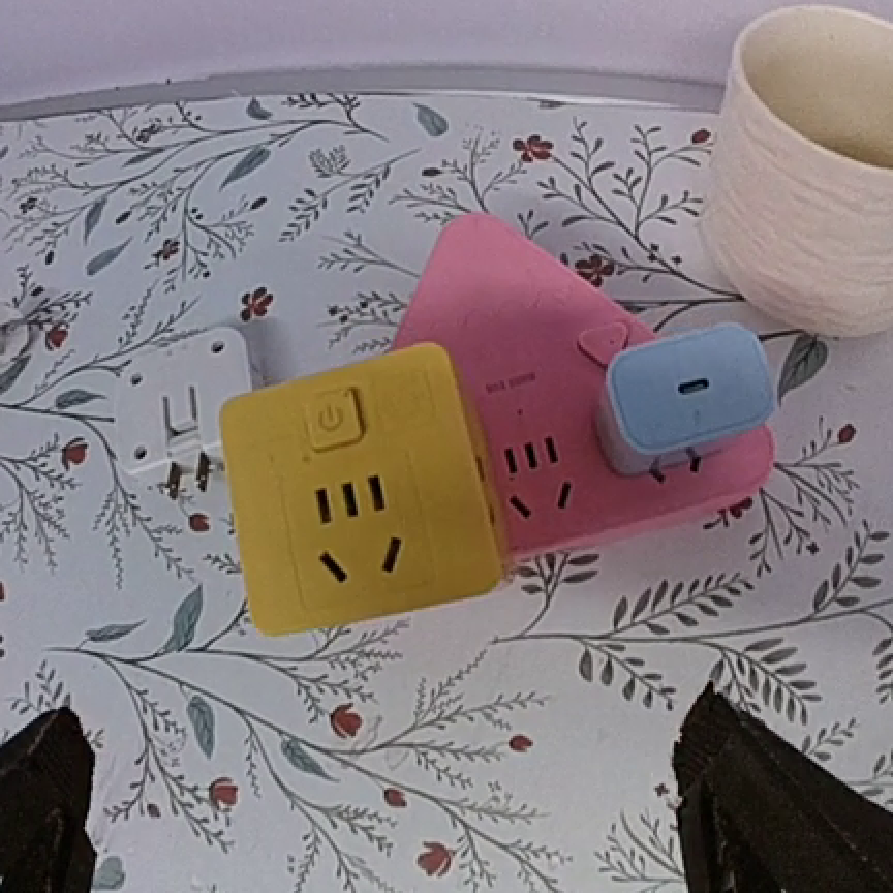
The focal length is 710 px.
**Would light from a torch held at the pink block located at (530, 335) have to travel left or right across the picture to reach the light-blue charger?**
right

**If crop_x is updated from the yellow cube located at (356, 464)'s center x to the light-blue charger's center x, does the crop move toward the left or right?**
right

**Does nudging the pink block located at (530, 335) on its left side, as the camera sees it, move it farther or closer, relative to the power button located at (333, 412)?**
farther

